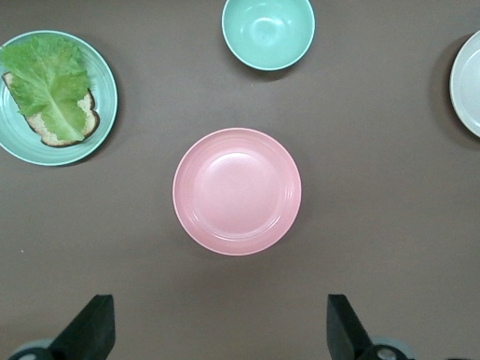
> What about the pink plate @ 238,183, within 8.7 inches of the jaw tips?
no
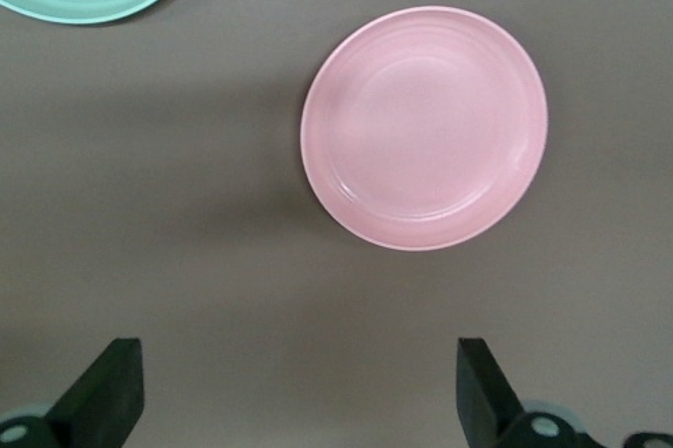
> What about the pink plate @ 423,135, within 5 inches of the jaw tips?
no
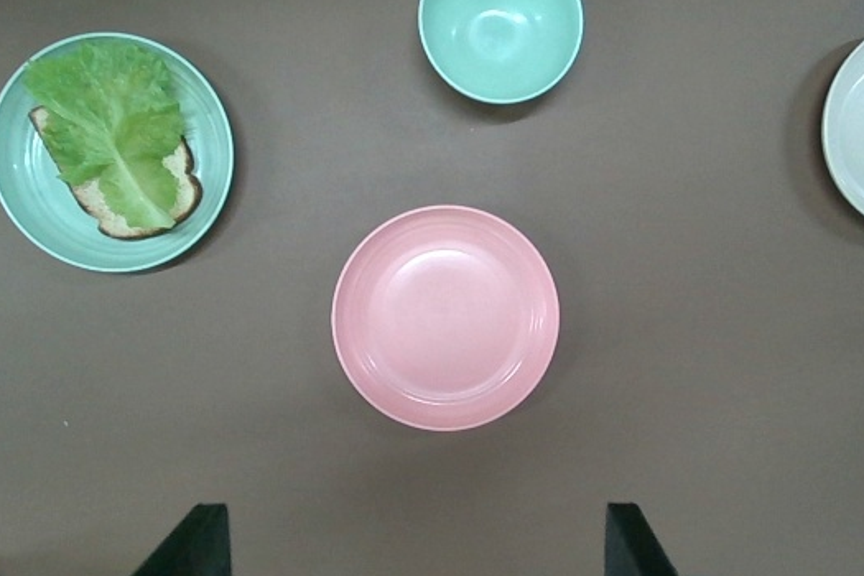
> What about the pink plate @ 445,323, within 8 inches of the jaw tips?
no
